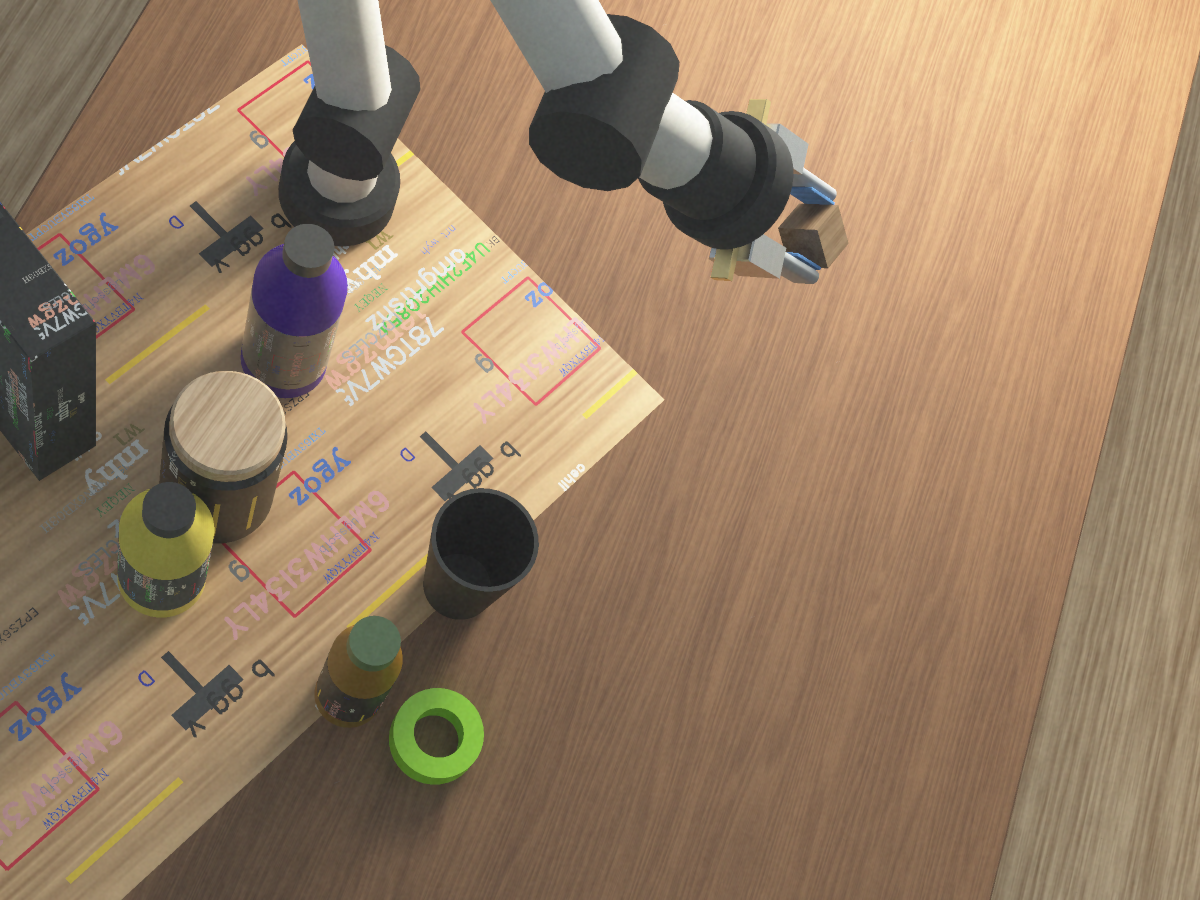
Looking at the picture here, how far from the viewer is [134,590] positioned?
3.622 ft

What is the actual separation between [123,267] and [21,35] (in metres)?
1.137

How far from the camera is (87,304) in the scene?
120.7 cm

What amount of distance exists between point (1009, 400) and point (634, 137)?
1.786ft

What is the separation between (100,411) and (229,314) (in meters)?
0.112

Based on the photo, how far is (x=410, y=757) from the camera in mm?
1126

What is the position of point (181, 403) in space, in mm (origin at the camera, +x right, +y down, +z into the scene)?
(-248, -28, 1068)

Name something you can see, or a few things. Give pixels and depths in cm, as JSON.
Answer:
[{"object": "bottle", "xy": [359, 672], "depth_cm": 105.3}]

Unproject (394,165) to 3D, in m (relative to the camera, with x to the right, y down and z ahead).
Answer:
(-0.145, -0.201, 1.268)

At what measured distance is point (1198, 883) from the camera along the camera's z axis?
2185mm

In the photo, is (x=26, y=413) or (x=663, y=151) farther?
(x=26, y=413)

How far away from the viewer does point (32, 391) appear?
1026mm

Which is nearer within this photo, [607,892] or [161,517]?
[161,517]

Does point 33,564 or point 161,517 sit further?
point 33,564

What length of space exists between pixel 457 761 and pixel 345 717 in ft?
0.249

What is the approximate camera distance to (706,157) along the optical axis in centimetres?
99.7

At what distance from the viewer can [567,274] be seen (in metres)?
1.310

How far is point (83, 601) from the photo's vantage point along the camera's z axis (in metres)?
1.131
